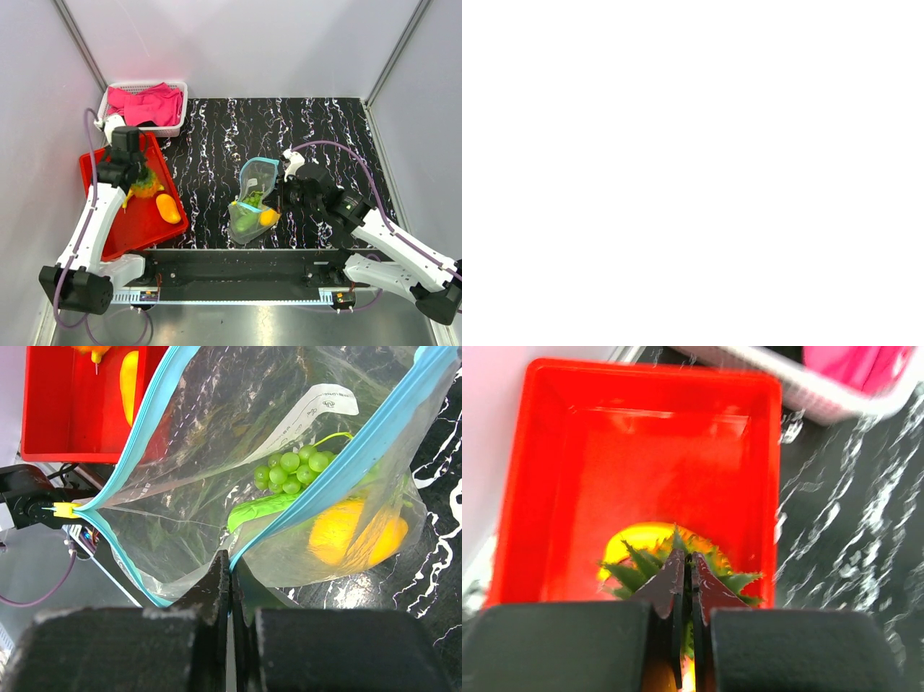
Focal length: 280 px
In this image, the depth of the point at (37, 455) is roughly 471 millimetres.
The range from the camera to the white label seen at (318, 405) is 333 millimetres.
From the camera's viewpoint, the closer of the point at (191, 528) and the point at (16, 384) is the point at (191, 528).
